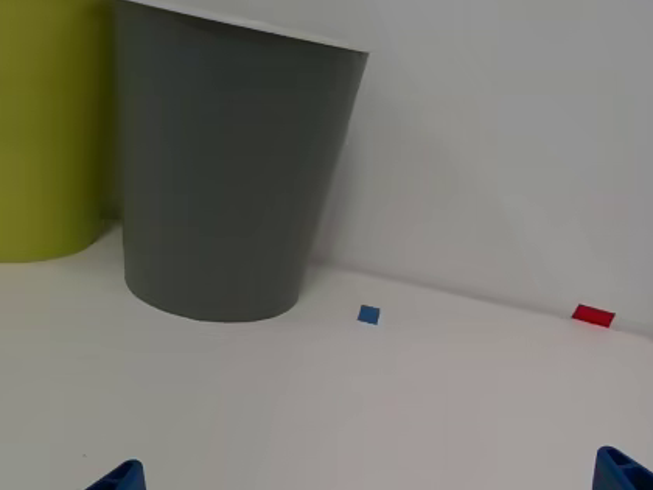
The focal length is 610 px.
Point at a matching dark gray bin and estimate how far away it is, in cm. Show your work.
Location: (226, 167)
Edges: (121, 151), (326, 195)
Apparent size = sqrt((326 - 121)^2 + (195 - 151)^2) = 210 px
True size ≈ 16.2 cm
Depth = focal length * true size / apparent size = 610 * 16.2 / 210 = 47.1 cm
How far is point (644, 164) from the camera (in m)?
0.616
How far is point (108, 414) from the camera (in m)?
0.363
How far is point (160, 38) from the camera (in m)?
0.398
